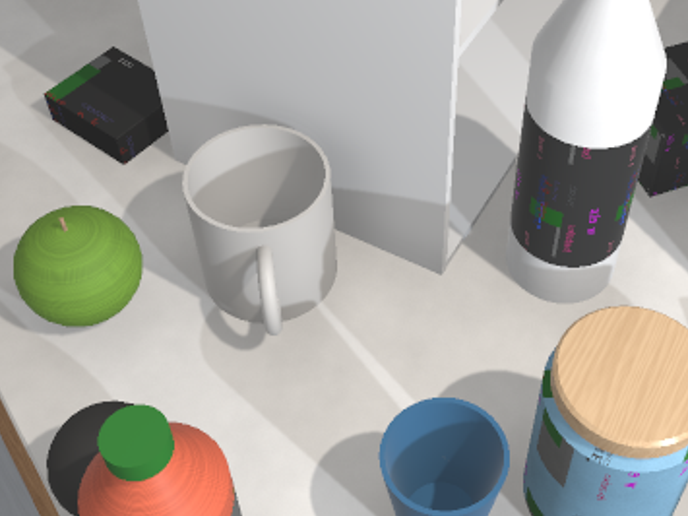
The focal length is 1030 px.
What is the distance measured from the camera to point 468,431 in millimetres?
569

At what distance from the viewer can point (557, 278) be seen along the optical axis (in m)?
0.67

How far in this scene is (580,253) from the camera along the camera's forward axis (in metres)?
0.65

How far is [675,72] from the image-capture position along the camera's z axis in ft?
2.39

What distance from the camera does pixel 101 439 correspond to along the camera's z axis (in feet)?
1.50

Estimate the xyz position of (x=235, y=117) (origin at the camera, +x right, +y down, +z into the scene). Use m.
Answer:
(-0.073, -0.095, 0.704)

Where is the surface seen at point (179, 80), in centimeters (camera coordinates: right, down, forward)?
(-11.1, -12.0, 70.8)

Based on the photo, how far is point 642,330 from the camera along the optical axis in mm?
515

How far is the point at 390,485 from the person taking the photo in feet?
1.74

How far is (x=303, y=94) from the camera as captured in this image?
647mm

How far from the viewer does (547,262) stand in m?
0.66
